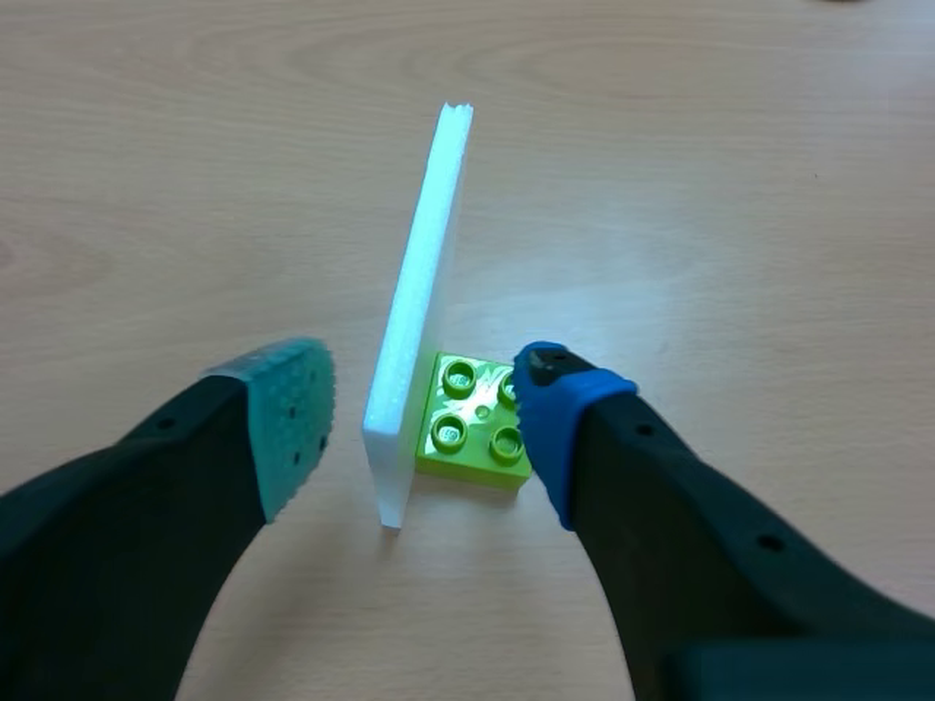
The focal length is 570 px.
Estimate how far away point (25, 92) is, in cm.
23.1
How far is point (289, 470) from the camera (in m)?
0.10
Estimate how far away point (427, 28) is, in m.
0.27
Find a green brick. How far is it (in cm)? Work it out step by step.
Location: (469, 438)
Edges: (470, 480), (493, 363)
Apparent size = sqrt((493 - 470)^2 + (480 - 363)^2) = 119 px
Actual size: about 3.5 cm
Distance from the camera = focal length * actual size / apparent size = 570 * 3.5 / 119 = 16.8 cm
